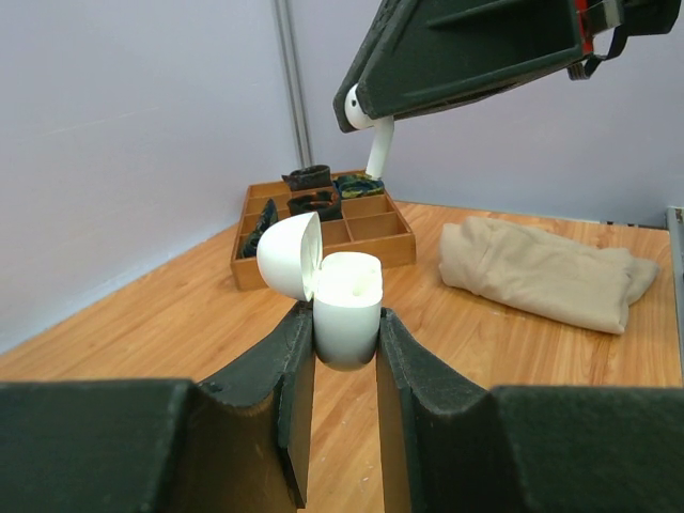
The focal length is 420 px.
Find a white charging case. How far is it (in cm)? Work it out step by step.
Pixel: (343, 282)
Opposite edges: (285, 219), (375, 346)
Apparent size = √((375 − 285)² + (346 − 219)²) = 156 px
True size ≈ 4.7 cm
Distance = focal length × true size ÷ apparent size = 420 × 4.7 ÷ 156 = 12.7 cm
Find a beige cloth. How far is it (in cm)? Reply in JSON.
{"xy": [526, 267], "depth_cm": 50.7}
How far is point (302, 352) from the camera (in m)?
0.099
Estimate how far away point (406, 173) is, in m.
0.893
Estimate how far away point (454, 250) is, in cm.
53.4
